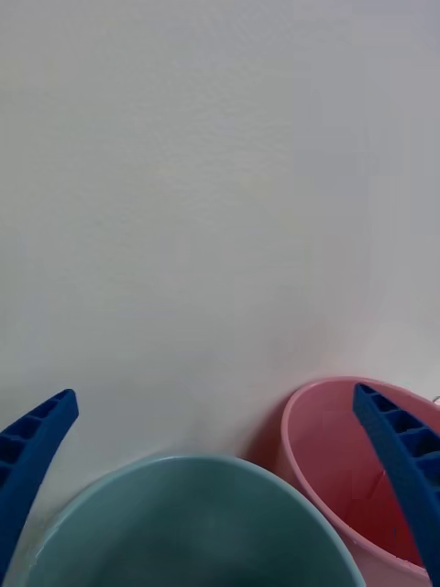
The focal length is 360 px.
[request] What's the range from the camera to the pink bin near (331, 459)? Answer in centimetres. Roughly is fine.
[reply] 34cm.
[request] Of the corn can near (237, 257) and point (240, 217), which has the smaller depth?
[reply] Not in frame.
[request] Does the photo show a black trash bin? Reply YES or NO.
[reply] NO.
